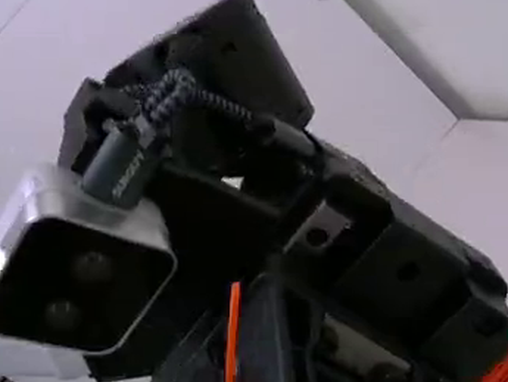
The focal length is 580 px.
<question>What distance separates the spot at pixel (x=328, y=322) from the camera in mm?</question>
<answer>Roughly 144mm</answer>
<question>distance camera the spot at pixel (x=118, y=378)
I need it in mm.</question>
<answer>Roughly 266mm</answer>
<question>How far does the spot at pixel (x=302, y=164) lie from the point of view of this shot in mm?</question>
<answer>Roughly 212mm</answer>
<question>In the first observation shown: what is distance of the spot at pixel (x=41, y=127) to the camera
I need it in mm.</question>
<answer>Roughly 812mm</answer>
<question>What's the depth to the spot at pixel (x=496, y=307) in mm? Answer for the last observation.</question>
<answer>Roughly 152mm</answer>
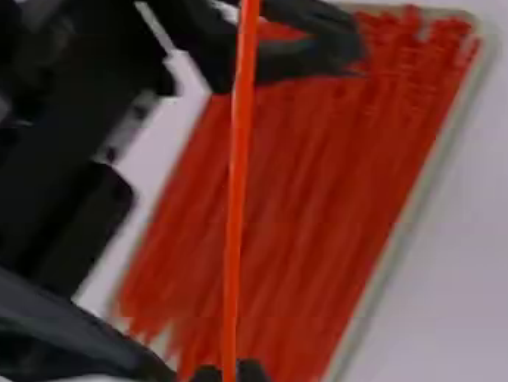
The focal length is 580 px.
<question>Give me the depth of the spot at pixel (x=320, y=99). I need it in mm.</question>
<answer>Roughly 471mm</answer>
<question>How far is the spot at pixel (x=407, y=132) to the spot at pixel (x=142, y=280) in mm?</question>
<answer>Roughly 286mm</answer>
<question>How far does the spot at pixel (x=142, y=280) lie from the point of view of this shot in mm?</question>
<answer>Roughly 550mm</answer>
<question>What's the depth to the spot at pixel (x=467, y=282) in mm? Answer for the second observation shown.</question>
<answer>Roughly 358mm</answer>
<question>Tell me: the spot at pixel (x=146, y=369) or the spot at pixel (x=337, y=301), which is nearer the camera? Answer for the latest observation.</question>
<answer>The spot at pixel (x=146, y=369)</answer>
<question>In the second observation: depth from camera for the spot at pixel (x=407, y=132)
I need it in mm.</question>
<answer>Roughly 410mm</answer>
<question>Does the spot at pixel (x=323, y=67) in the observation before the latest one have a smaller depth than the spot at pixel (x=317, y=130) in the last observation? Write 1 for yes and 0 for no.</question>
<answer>0</answer>
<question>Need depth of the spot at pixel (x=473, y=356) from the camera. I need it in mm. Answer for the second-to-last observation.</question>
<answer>Roughly 156mm</answer>
